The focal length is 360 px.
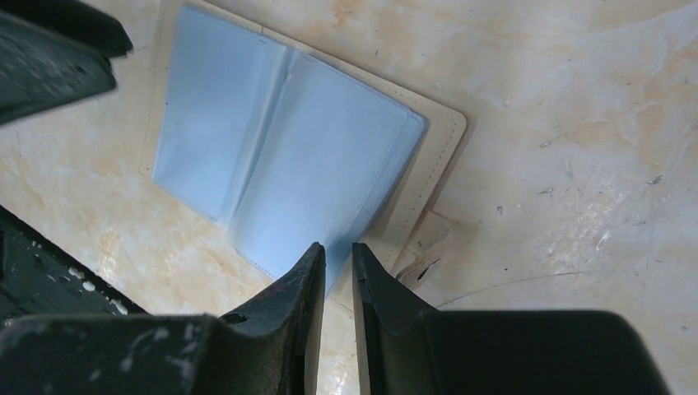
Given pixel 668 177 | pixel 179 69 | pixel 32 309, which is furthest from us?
pixel 32 309

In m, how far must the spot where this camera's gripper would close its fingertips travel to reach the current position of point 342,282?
0.031

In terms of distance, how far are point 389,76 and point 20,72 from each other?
12.2 centimetres

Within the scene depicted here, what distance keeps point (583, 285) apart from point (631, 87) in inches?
2.84

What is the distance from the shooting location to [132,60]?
20.1cm

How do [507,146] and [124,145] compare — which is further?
[124,145]

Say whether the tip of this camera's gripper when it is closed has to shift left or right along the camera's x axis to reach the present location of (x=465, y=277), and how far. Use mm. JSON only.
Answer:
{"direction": "right", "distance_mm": 53}

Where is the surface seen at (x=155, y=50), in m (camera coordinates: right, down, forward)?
(-0.106, -0.082, 0.194)

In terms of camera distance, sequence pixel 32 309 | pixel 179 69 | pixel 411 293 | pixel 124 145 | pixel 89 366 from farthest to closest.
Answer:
pixel 32 309, pixel 124 145, pixel 179 69, pixel 411 293, pixel 89 366

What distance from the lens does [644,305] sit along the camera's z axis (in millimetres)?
127

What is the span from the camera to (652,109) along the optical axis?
11.7 cm

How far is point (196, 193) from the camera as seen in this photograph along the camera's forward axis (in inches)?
7.79

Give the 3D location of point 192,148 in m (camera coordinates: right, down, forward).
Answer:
(-0.085, -0.028, 0.192)

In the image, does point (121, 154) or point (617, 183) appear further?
point (121, 154)

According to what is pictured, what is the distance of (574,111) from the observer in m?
0.126

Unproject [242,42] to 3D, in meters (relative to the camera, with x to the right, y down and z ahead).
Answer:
(-0.051, -0.075, 0.169)

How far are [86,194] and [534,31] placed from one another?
274 millimetres

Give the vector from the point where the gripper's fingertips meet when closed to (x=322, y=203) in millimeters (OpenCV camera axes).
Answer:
(-9, -19, 17)

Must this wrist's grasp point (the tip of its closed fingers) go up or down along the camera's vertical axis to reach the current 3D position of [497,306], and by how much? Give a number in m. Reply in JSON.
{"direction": "down", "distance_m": 0.024}

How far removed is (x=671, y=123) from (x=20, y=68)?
0.201 meters

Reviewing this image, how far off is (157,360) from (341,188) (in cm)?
13.2

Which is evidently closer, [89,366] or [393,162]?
[89,366]

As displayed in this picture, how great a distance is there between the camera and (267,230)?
0.182 meters

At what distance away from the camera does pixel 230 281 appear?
0.201 meters

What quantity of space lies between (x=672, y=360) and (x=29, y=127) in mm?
380

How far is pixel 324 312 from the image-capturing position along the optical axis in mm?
180

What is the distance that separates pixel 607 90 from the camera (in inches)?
4.77
